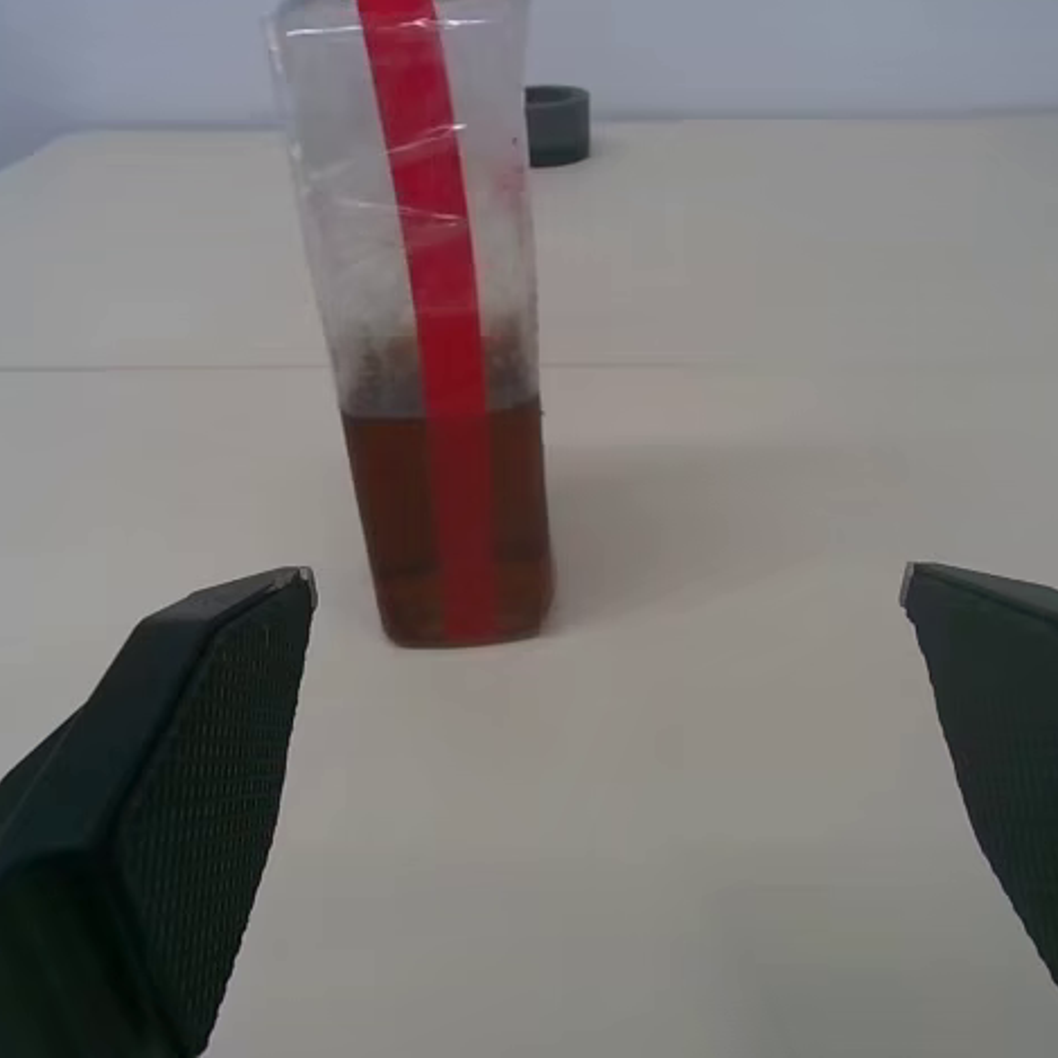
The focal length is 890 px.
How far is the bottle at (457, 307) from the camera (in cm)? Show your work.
Real span: about 4.4 cm
Edges: (319, 314), (535, 304)
Span in the image = sqrt((535 - 319)^2 + (314 - 304)^2) = 216 px
Depth = focal length * real span / span in the image = 890 * 4.4 / 216 = 18.1 cm
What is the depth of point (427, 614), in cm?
20.8
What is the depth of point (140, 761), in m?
0.062
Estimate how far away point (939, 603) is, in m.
0.093
